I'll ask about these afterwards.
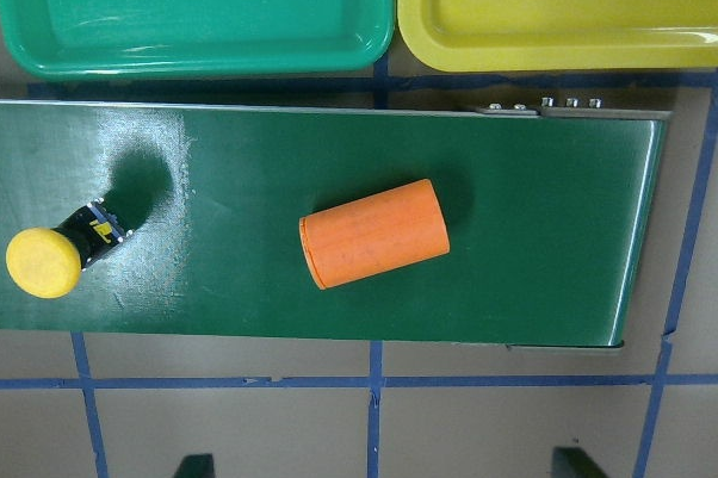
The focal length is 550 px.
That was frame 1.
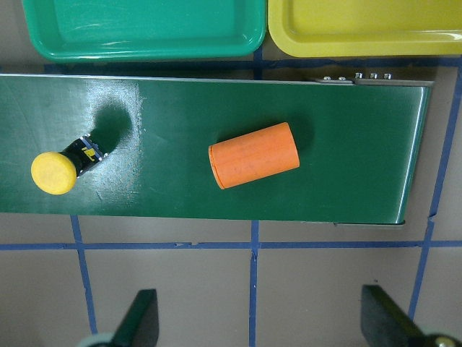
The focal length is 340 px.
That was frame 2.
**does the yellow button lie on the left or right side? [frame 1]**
left

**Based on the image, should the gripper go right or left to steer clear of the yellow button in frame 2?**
right

